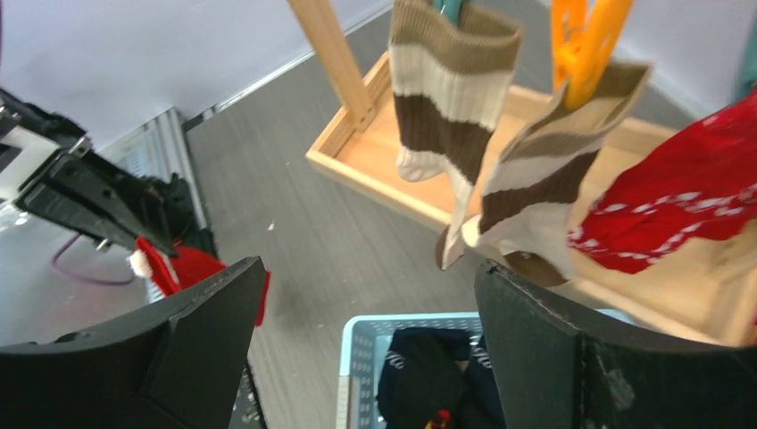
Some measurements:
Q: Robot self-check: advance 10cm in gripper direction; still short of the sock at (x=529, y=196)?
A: No.
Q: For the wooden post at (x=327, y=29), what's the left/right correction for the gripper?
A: Should be 5.5cm to the left.
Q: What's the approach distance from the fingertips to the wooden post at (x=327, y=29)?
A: Close to 42.0cm.
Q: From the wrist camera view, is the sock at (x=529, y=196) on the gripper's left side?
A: No.
